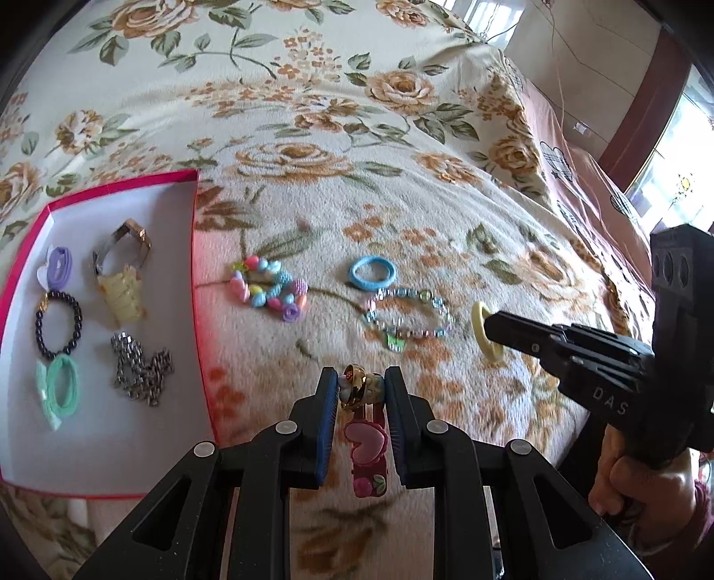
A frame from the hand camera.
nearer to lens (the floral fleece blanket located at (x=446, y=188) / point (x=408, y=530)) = point (x=408, y=530)
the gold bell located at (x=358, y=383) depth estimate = 0.114 m
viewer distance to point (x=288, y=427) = 0.077 m
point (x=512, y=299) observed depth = 0.250 m
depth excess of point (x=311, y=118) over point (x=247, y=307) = 0.209 m
